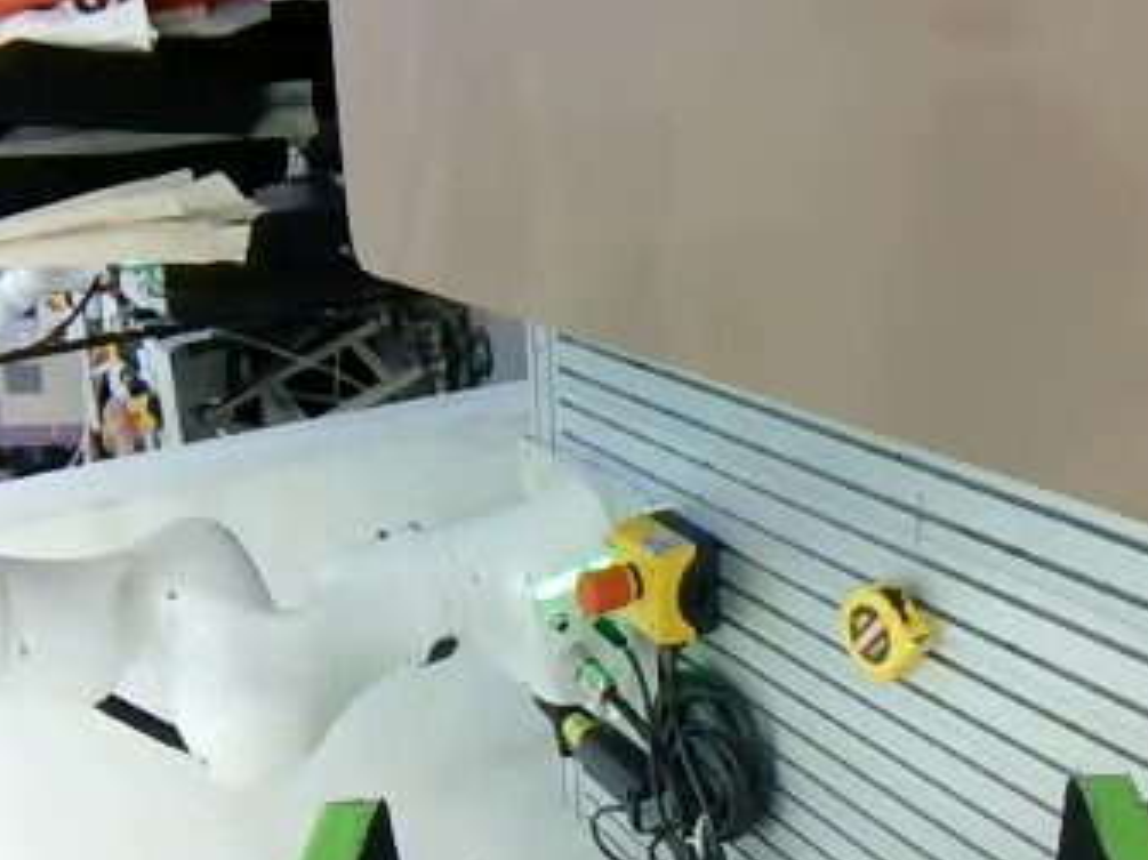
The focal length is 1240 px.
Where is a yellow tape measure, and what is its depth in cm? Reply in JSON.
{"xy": [889, 632], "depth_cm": 76.5}
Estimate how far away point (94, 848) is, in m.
1.52
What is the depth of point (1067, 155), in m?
0.43
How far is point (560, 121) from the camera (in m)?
0.74
